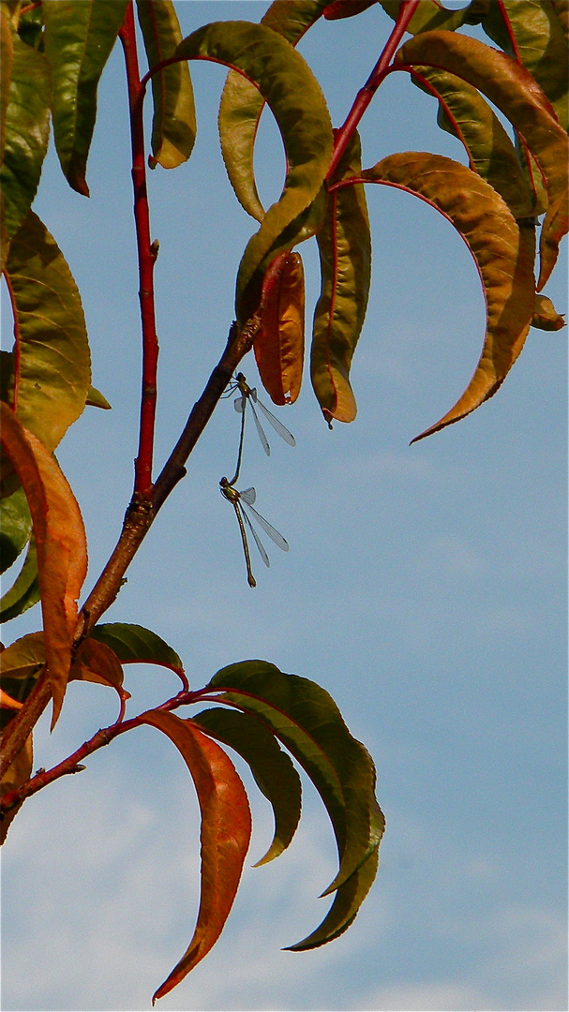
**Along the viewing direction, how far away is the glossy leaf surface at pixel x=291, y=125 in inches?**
The distance between the lens and the glossy leaf surface at pixel x=291, y=125 is 17.2 in.

